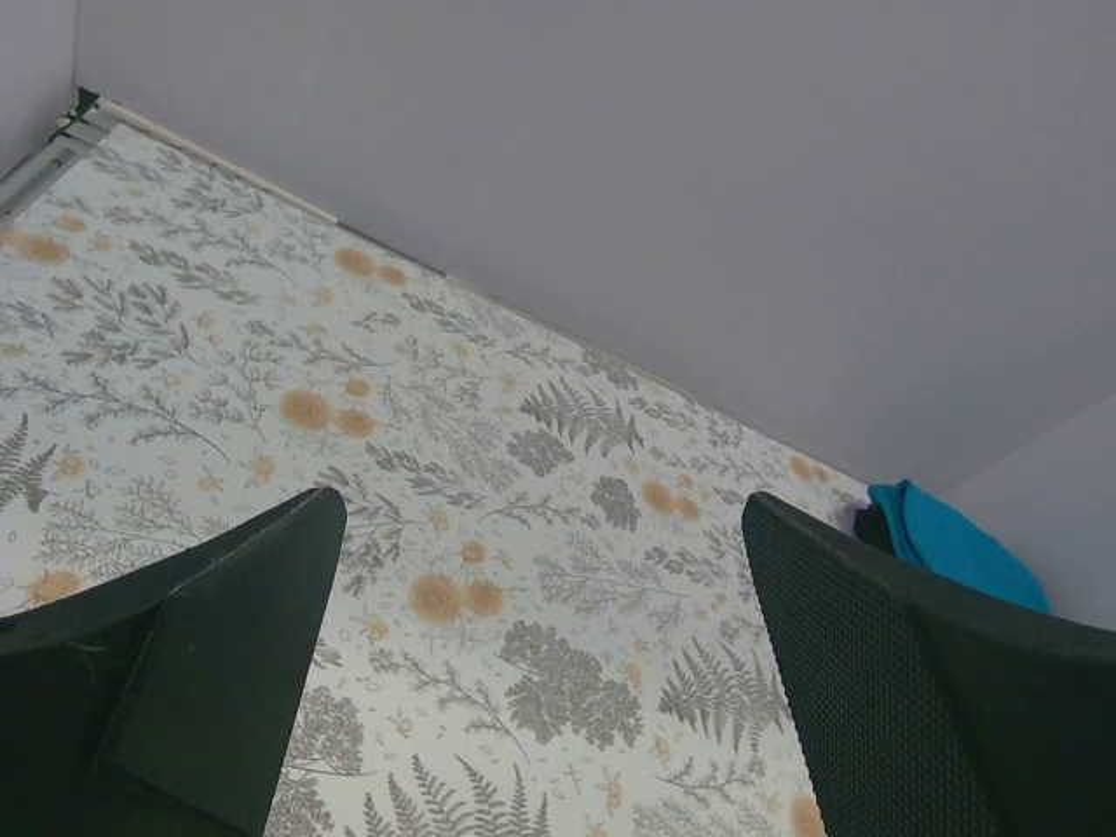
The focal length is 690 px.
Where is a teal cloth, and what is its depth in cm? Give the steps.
Position in the image: (935, 539)
Opposite edges: (872, 499), (1049, 608)
Apparent size = sqrt((1049 - 872)^2 + (608 - 499)^2) = 208 px
True size ≈ 24.2 cm
Distance = focal length * true size / apparent size = 690 * 24.2 / 208 = 80.3 cm
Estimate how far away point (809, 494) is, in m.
0.873
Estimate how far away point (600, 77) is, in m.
0.613
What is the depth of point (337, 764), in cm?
40.3
